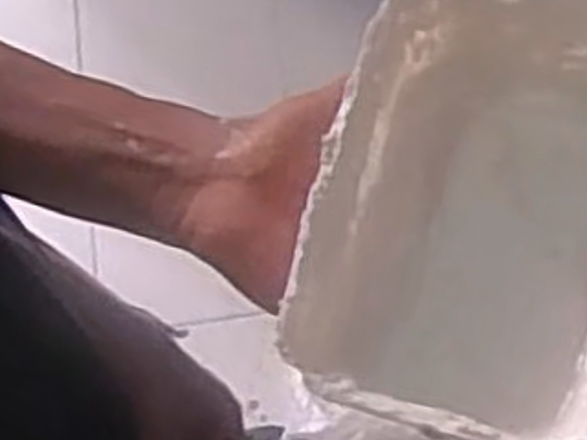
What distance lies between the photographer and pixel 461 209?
473 mm

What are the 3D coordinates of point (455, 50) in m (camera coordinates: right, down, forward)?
(0.065, -0.068, 0.481)

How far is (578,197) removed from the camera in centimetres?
47.6

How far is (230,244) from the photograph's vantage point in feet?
1.553

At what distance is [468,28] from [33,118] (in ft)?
0.584

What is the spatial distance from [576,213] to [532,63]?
6.3cm

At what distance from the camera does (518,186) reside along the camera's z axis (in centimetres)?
47.7

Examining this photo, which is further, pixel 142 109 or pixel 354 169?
pixel 142 109

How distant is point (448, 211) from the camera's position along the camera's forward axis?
47.3 cm

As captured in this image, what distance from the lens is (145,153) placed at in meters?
0.487

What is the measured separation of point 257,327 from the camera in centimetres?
175.2

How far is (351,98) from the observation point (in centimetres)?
43.9

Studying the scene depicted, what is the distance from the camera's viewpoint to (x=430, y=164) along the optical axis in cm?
47.6

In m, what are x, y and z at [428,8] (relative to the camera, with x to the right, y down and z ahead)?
(0.053, -0.083, 0.469)

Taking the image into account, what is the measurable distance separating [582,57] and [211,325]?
4.368 feet

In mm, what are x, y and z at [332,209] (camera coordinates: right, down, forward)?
(14, -4, 440)

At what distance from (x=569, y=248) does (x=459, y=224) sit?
0.145 ft

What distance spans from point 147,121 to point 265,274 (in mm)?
81
